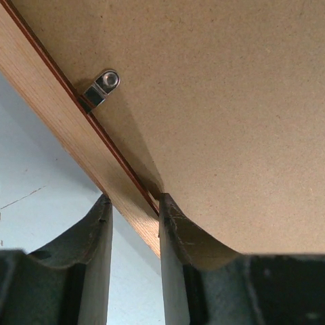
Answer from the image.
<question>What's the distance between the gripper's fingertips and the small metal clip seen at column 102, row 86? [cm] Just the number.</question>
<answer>5.9</answer>
